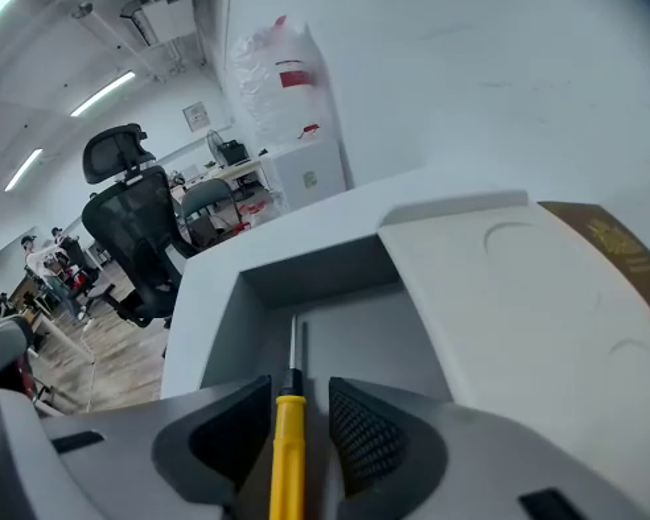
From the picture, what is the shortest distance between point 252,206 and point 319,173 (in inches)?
34.23

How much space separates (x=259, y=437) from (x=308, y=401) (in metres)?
0.046

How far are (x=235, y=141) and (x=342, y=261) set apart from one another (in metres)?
5.180

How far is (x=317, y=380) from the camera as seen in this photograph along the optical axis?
129mm

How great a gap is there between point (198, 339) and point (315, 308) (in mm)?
136

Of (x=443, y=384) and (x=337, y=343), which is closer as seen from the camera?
(x=443, y=384)

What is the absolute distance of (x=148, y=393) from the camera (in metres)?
0.839

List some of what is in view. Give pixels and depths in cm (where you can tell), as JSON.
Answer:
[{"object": "screwdriver", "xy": [289, 474]}, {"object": "container", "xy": [366, 338], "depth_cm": 15.1}]

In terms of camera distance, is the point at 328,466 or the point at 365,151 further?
the point at 365,151

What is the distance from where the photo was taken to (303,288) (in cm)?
18.2

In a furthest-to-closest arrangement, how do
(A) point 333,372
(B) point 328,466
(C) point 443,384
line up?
1. (A) point 333,372
2. (C) point 443,384
3. (B) point 328,466

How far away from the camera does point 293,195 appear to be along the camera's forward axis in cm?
82.5

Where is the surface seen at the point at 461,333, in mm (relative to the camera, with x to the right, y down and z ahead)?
(59, 29, 75)

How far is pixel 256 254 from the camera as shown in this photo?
30.7 centimetres

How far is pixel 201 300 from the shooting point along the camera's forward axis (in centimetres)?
23.8

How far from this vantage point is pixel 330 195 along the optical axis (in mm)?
899

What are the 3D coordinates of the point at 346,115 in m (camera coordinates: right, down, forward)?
(0.091, -0.538, 0.678)

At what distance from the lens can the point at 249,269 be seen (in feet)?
0.539
